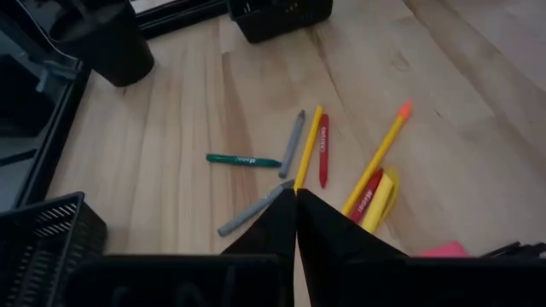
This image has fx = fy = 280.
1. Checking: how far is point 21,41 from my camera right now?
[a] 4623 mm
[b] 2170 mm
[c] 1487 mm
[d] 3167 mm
b
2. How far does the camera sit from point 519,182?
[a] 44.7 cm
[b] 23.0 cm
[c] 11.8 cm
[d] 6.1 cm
b
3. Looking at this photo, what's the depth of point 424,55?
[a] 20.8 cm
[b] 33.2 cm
b
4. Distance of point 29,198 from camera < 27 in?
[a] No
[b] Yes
b
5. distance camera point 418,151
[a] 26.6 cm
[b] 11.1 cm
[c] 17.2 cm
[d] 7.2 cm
a
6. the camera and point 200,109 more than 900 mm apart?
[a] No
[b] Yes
a
